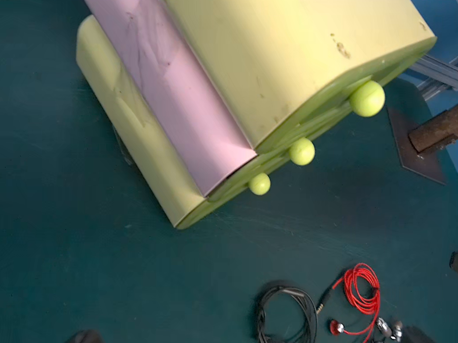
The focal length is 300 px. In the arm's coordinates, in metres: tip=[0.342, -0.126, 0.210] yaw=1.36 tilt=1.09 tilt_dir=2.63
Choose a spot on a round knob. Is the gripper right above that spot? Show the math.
Round knob: pixel (368, 98)
Spot straight below the gripper: (131, 341)
Gap right in the picture ≈ 0.098 m
Gap up in the picture ≈ 0.134 m
Picture right, in the arm's axes = (cos(yaw), sin(yaw)) = (cos(1.36), sin(1.36)) = (0.209, 0.978)
Picture up, in the arm's axes = (-sin(yaw), cos(yaw)) = (-0.978, 0.209)
Move = gap right · picture right + gap up · picture up = 0.098 · (0.209, 0.978) + 0.134 · (-0.978, 0.209) = (-0.111, 0.124) m
Target = tip + move = (0.342, -0.126) + (-0.111, 0.124) = (0.231, -0.002) m
Distance to move = √((-0.111)² + 0.124²) = 0.166 m
Lined up (within 0.02 m)? 0.166 ≥ 0.02, so no
